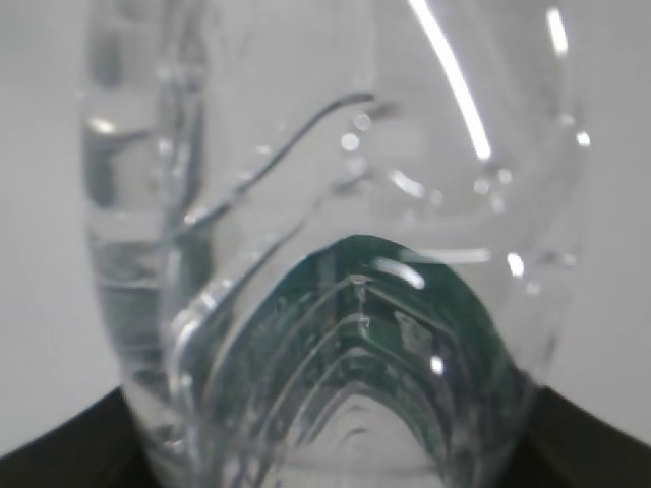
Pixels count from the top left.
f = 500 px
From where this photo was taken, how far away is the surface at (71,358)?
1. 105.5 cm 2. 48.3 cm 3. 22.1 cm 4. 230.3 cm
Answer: 2
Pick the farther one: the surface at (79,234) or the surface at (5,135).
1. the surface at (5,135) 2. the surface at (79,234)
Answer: 2
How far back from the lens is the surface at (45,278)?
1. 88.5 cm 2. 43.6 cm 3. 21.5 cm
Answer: 2
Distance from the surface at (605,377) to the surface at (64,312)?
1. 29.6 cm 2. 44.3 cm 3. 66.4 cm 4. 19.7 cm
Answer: 2
